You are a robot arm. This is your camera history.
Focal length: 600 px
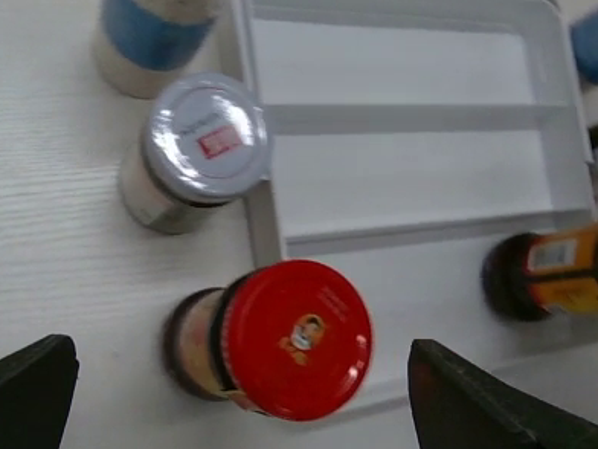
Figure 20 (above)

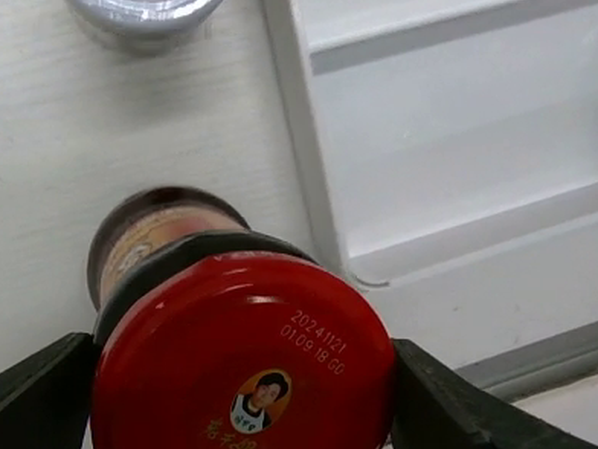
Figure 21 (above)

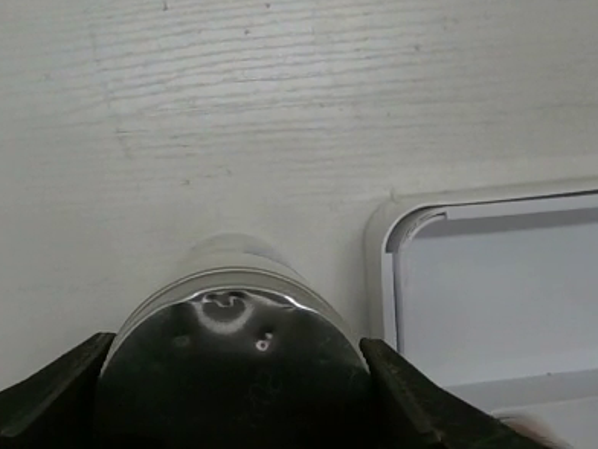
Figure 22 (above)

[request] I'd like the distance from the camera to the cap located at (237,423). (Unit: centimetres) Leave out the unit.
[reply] 11.0
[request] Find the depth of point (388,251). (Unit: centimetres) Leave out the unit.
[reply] 22.7
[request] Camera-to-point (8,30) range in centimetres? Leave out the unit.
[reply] 25.0
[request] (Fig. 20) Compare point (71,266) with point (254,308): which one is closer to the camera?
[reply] point (254,308)
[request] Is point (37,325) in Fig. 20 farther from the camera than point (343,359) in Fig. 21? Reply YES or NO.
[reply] YES.
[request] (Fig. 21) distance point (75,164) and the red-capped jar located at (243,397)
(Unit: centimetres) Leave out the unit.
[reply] 18.0
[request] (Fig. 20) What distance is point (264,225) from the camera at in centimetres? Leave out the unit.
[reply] 36.7
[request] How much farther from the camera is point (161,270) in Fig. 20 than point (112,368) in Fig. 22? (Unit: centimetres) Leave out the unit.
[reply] 24.6
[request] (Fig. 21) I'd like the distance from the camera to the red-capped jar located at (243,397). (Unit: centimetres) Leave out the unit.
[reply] 11.9
